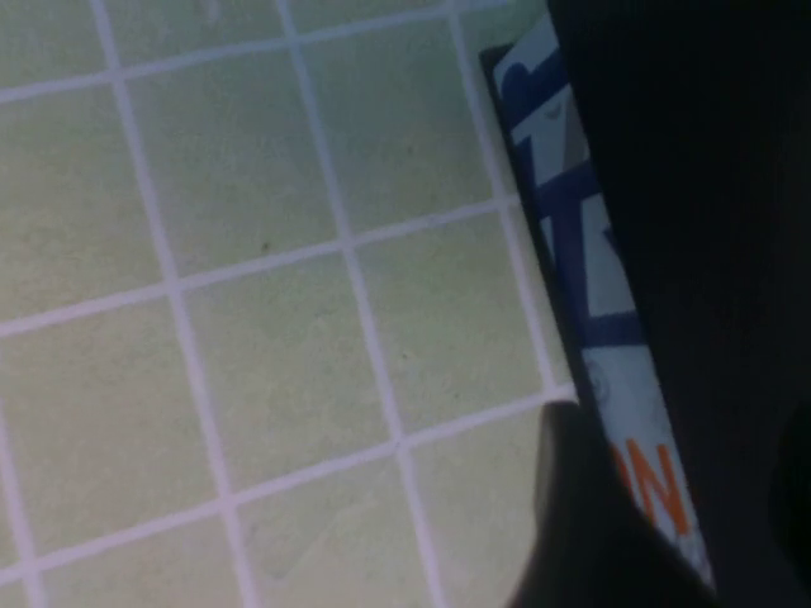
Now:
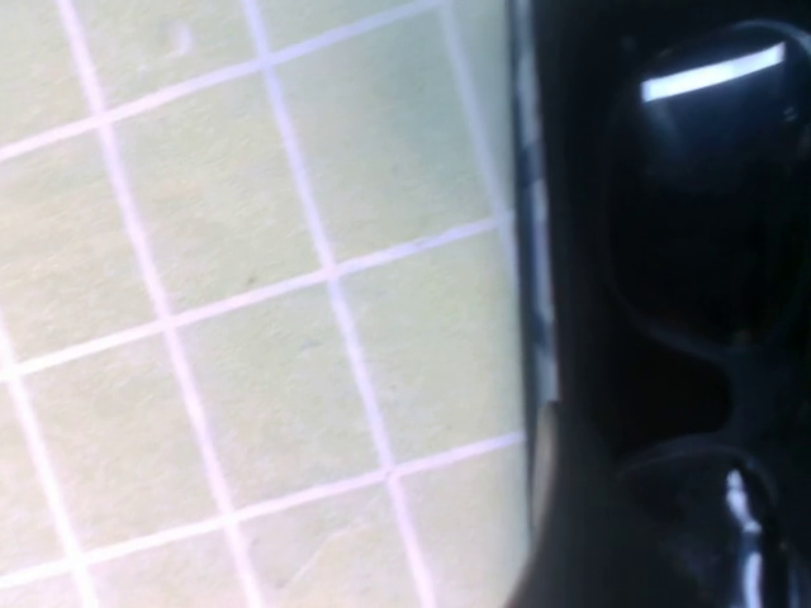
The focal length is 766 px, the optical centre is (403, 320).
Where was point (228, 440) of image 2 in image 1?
[231, 413]
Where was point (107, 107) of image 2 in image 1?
[123, 63]
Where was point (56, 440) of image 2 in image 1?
[23, 416]
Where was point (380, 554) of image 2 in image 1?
[388, 532]
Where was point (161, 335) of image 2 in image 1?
[165, 298]
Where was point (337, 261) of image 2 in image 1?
[354, 232]
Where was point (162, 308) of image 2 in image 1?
[169, 270]
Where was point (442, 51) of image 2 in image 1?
[453, 53]
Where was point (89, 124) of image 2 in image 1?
[101, 78]
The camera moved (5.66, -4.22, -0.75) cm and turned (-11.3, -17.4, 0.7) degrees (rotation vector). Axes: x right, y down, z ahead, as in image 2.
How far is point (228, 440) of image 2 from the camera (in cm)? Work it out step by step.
Match in image 1: (231, 413)
Lens distortion: small
Corrected for the turn = (231, 413) rotated by (11.3, 17.4, -0.7) degrees = (468, 260)
Parallax in x = 468 - 228 = 240 px
Pixels from centre = 468 - 403 = 65 px
Depth = (focal length · move right - pixels from centre · move ahead) / parallax = (766 · 5.66 - 65 · (-0.75)) / 240 = (4335.56 - (-48.75)) / 240 = 4384.31 / 240 = 18.3 cm
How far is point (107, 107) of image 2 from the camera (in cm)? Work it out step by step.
Match in image 1: (123, 63)
Lens distortion: small
Corrected for the turn = (123, 63) rotated by (11.3, 17.4, -0.7) degrees = (351, -94)
Parallax in x = 351 - 107 = 244 px
Pixels from centre = 351 - 403 = -52 px
Depth = (focal length · move right - pixels from centre · move ahead) / parallax = (766 · 5.66 - (-52) · (-0.75)) / 244 = (4335.56 - 39) / 244 = 4296.56 / 244 = 17.6 cm
